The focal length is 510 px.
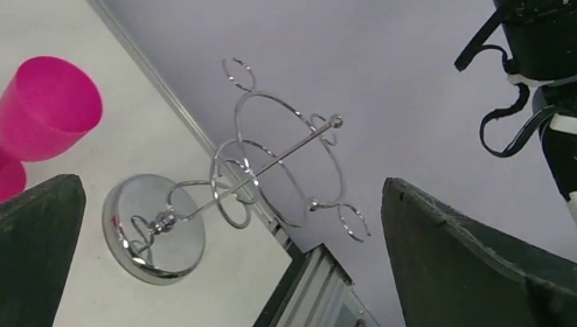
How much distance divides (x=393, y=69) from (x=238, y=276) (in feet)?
1.216

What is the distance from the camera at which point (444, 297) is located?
106 mm

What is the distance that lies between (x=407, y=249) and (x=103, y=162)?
1.918ft

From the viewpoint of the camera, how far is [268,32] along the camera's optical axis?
773mm

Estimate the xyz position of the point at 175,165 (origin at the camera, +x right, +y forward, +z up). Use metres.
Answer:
(-0.168, 0.744, -0.002)

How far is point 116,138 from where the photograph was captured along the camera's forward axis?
2.236 ft

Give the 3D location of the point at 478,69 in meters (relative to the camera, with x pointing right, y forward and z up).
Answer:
(0.257, 0.700, 0.129)

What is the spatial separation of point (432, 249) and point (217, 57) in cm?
74.7

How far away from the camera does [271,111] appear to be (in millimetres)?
830

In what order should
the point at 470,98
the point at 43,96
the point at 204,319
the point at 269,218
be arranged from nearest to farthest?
the point at 43,96
the point at 204,319
the point at 470,98
the point at 269,218

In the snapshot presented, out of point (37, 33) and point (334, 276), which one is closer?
point (37, 33)

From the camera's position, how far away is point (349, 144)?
808 mm

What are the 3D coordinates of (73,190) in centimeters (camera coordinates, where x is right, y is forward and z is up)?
(-6.1, 13.8, -0.8)

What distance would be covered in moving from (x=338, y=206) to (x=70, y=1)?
21.20 inches

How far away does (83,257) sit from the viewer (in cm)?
56.5

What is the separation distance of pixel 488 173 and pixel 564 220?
12.2cm

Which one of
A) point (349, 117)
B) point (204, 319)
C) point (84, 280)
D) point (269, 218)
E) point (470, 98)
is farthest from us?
point (269, 218)

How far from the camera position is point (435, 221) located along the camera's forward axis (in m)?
0.111

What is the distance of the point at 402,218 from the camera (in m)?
0.132

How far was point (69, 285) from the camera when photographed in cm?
53.7

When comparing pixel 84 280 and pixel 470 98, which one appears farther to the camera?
pixel 470 98

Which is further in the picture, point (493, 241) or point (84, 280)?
point (84, 280)

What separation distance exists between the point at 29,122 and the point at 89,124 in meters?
0.056
